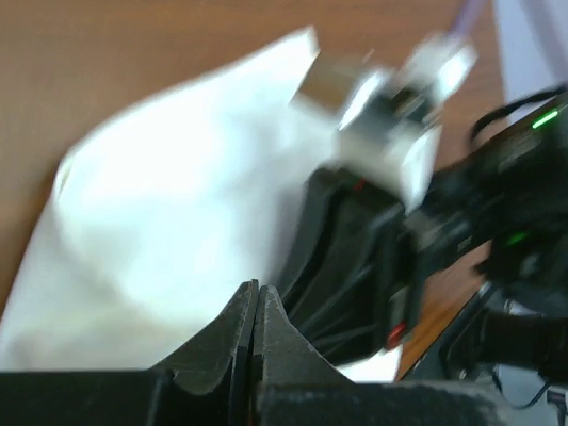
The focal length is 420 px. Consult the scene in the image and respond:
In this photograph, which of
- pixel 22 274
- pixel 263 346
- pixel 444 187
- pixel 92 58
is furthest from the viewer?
pixel 444 187

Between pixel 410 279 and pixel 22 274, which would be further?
pixel 410 279

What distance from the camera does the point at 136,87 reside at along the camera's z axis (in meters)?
0.201

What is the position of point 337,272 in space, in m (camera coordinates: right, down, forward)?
(0.027, 0.030, 0.211)

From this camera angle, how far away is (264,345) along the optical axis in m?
0.089

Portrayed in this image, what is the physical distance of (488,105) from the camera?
1.845ft

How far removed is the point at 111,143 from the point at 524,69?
668mm

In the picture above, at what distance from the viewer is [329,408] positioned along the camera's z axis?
0.031 m

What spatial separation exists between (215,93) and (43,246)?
0.395 feet

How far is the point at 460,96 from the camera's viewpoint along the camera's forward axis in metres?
0.493

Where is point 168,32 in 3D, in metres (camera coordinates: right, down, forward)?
(-0.059, -0.093, 0.215)

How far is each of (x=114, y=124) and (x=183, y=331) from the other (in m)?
0.108

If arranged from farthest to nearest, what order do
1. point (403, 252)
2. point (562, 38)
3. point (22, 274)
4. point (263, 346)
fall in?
point (562, 38) > point (403, 252) > point (22, 274) > point (263, 346)

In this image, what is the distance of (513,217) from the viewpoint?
240mm

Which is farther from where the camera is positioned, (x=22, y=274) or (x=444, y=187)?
(x=444, y=187)

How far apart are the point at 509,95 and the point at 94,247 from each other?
0.667 meters

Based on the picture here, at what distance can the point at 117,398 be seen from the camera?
1.24 inches

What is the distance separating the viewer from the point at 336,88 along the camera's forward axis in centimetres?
18.4

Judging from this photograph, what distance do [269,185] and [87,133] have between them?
4.38 inches

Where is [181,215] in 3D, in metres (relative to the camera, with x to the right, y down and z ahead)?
(-0.053, 0.002, 0.216)

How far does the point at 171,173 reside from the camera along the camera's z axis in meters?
0.212

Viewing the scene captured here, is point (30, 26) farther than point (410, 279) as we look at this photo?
No

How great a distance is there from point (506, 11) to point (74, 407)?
2.538 feet
